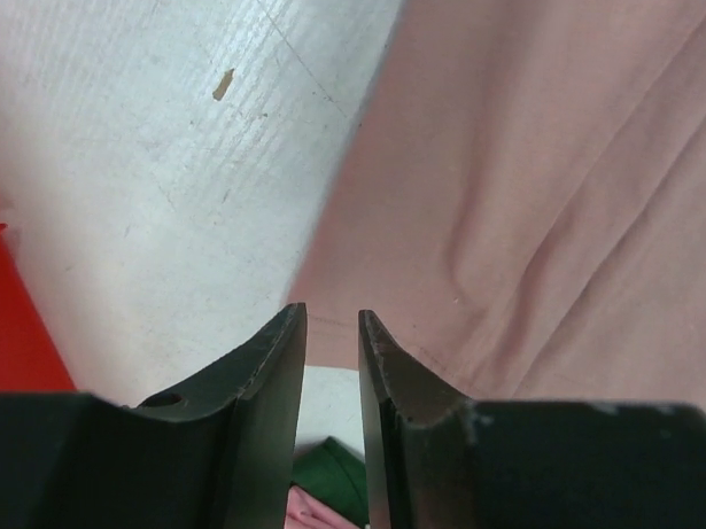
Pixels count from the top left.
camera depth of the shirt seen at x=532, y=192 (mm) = 181
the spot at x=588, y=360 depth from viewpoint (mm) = 226
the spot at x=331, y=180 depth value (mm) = 178
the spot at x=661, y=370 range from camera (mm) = 230
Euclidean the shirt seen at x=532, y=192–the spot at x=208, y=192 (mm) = 130
